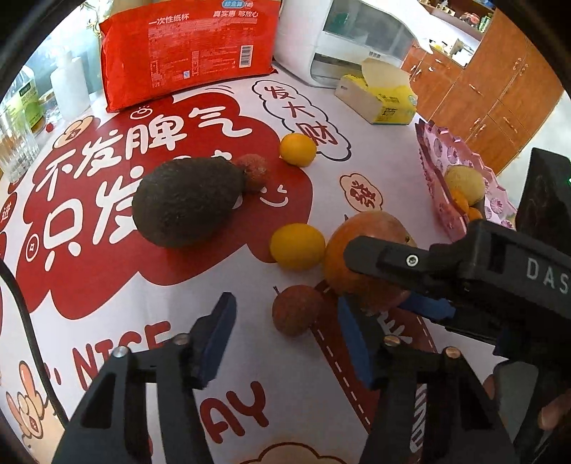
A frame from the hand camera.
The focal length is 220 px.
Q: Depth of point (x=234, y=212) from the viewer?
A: 16.7 centimeters
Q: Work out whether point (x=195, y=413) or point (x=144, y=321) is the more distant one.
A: point (x=144, y=321)
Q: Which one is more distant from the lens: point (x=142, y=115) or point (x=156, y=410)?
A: point (x=142, y=115)
